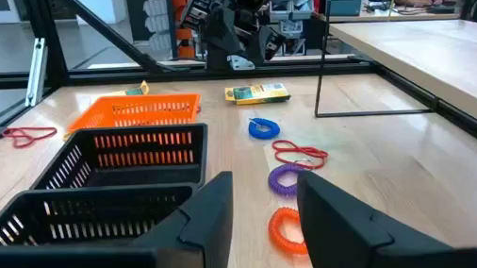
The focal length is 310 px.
between the orange tray located at (143, 109) and the orange coil located at (292, 247), the one closer to the fingertips is the orange coil.
The photo shows the orange tray located at (143, 109), relative to the purple coil located at (287, 191), on the left.
Sliding the orange tray located at (143, 109) over to the purple coil located at (287, 191) would move it in the image in this vertical direction: down.
